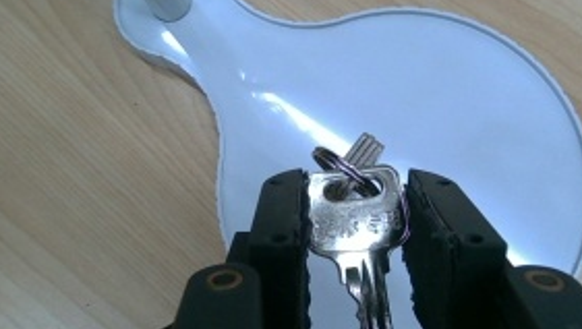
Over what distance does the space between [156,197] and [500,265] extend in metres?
0.183

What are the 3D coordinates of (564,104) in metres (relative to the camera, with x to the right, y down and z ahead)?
(0.123, -0.027, 0.196)

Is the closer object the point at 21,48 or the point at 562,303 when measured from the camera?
the point at 562,303

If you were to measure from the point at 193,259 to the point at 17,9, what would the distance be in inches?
6.66

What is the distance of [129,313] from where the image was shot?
0.216 meters

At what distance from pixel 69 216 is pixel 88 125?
0.154 ft

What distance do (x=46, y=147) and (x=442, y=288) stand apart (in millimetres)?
223

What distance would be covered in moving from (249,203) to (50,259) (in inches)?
4.20

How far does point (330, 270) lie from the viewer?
194 millimetres

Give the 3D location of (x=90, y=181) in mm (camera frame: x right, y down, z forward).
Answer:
(-100, 9, 231)

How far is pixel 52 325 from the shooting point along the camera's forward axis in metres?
0.220

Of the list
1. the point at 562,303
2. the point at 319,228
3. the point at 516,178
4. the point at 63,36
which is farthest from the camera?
the point at 63,36

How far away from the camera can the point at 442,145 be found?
0.200 metres

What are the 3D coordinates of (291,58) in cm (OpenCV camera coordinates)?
(0.0, -5.0, 21.5)

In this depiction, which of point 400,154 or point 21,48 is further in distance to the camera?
point 21,48

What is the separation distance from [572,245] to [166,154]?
0.192 meters

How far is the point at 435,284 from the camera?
0.264 feet

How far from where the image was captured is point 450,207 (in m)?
0.086

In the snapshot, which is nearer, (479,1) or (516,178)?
(516,178)

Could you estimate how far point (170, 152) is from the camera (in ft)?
0.749

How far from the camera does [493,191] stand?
194mm

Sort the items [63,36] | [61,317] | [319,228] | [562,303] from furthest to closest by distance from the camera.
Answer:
[63,36] > [61,317] > [319,228] > [562,303]

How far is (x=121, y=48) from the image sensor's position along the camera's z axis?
0.795 ft
